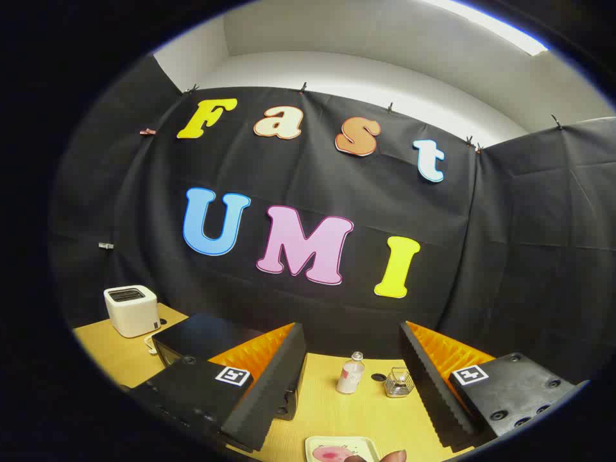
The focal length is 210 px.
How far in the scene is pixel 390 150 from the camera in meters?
0.881

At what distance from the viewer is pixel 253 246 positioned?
2.788 feet

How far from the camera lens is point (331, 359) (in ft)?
2.188

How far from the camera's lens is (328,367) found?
595mm

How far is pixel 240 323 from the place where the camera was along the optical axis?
82.2 centimetres

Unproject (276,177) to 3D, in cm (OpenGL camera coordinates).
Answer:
(-14.3, 26.1, -87.3)

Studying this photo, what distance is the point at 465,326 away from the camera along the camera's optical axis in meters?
0.670

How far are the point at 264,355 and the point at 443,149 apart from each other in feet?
4.016

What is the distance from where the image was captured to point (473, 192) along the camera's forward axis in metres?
0.861

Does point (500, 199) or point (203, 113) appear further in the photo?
point (203, 113)

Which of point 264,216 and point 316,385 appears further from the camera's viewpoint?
point 264,216

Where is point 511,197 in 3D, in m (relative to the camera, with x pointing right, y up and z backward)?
(0.925, 0.200, -0.625)

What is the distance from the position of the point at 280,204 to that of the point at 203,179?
0.415 m

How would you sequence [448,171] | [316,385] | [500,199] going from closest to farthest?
[316,385] < [500,199] < [448,171]

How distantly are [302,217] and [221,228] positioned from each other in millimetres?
359

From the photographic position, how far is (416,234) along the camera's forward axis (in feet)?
2.771

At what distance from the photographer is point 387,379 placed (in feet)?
1.559

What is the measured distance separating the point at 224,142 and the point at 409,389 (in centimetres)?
134.7

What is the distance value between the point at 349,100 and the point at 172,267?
4.263 feet

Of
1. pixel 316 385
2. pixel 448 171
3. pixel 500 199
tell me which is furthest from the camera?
pixel 448 171

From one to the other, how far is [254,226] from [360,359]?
0.675 m

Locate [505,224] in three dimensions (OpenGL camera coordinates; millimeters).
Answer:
(874, 49, -637)

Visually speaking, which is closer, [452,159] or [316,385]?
[316,385]
